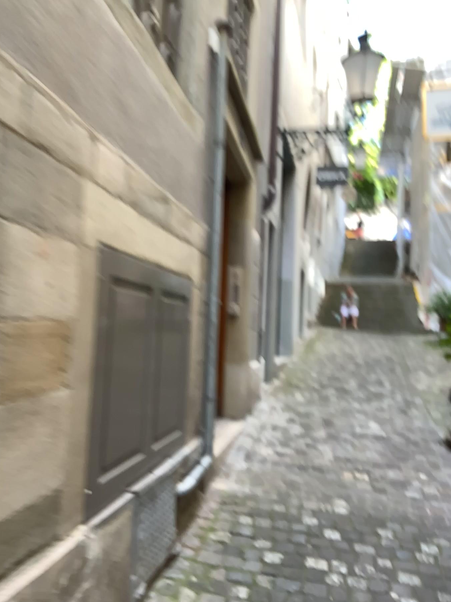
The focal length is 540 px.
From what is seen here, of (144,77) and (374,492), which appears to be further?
(374,492)

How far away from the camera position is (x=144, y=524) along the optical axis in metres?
2.12

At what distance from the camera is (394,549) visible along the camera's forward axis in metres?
2.60

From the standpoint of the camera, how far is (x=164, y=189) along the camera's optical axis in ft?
7.91

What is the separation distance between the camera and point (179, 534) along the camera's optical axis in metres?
2.65

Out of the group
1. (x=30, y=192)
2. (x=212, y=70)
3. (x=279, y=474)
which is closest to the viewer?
(x=30, y=192)

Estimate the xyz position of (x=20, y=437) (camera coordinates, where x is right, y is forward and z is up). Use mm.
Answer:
(-500, 1316, -331)

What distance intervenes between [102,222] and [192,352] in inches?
50.7

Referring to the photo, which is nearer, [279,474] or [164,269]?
[164,269]

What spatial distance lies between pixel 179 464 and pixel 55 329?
1431mm

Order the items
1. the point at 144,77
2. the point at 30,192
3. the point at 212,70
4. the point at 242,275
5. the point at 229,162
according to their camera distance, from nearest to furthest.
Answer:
1. the point at 30,192
2. the point at 144,77
3. the point at 212,70
4. the point at 229,162
5. the point at 242,275

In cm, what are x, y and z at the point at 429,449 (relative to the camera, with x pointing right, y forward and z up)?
(158, 415, -115)

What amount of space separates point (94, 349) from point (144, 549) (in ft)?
3.09

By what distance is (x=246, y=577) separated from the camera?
2.28 m

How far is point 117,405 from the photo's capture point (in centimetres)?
191

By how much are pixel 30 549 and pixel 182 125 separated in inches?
79.9

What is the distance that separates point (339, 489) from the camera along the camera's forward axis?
326 cm

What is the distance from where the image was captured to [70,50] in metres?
1.52

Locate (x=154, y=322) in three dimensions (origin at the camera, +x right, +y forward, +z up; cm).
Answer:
(-30, 231, -9)

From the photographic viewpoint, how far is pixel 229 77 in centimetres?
368

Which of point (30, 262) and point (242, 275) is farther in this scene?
point (242, 275)

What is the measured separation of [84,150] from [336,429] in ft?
11.4

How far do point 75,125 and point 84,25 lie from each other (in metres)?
0.33
